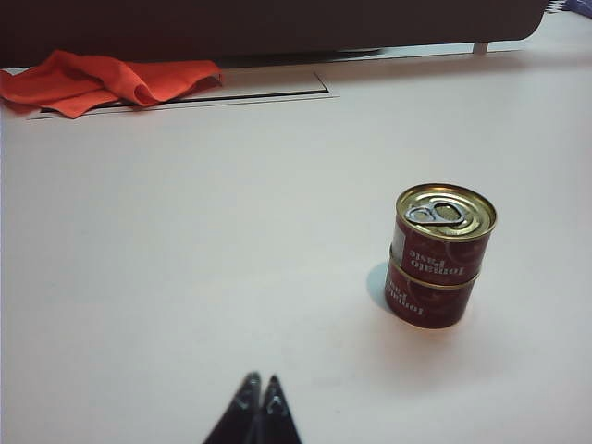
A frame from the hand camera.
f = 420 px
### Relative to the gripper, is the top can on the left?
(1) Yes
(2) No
2

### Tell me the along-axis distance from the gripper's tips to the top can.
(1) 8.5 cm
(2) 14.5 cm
2

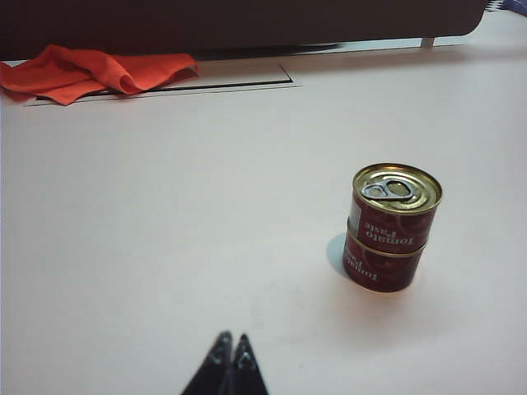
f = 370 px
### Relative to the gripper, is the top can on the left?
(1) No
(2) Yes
1

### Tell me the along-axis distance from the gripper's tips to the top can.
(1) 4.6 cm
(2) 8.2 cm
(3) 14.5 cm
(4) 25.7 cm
3

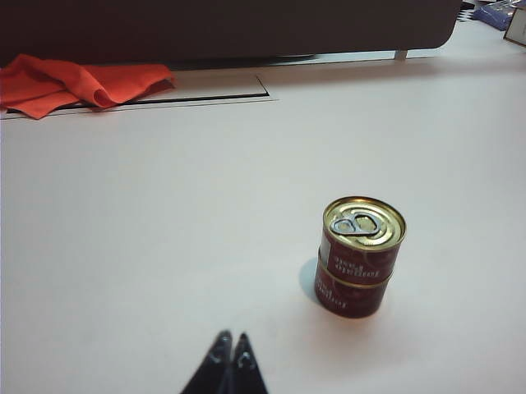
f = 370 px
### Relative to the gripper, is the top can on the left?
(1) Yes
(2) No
2

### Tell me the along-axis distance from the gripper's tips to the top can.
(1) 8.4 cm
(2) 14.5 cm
2

